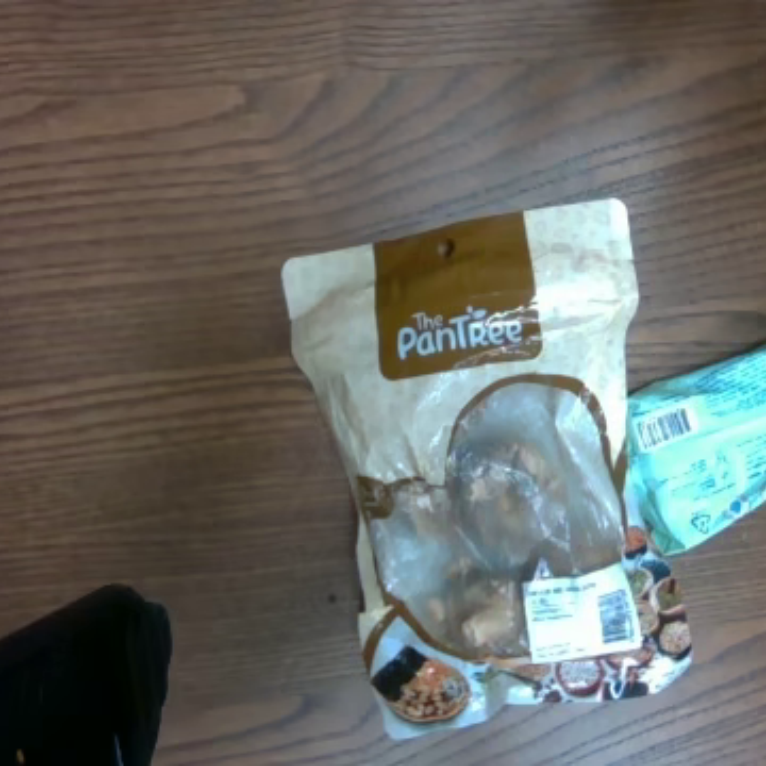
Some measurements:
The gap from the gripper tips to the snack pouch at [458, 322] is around 0.204 metres.
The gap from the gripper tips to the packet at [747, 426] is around 0.255 metres.
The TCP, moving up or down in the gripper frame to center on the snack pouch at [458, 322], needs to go 0.032 metres down.
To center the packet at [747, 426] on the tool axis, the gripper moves 0.120 metres right and 0.086 metres down.
